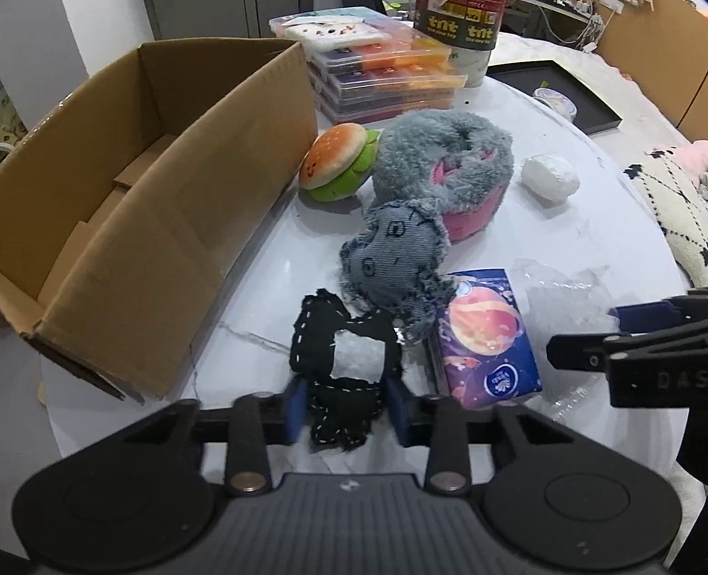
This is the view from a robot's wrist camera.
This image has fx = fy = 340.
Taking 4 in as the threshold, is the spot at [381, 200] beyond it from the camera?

yes

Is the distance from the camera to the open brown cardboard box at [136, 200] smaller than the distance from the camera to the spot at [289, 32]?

yes

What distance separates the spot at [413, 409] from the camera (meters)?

Depth: 0.104 m.

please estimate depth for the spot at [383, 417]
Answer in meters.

Around 0.156 m.

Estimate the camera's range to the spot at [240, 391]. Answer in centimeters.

Its depth is about 16.1 cm.

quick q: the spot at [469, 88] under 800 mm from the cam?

yes

